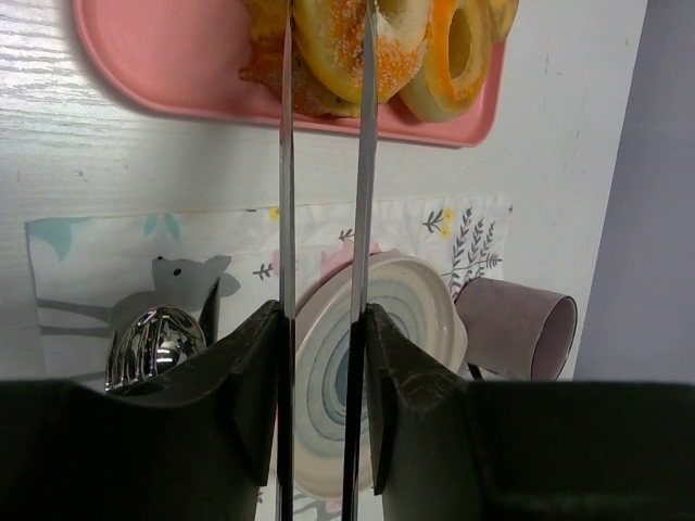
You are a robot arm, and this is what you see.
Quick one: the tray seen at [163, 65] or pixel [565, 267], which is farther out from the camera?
Pixel [565, 267]
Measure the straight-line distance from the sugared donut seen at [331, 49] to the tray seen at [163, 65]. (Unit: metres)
About 0.08 m
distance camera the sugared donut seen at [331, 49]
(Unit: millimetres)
About 184 mm
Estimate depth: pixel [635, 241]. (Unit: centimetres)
About 66 cm
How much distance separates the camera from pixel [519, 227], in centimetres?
About 46 cm
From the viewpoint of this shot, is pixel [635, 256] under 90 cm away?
Yes
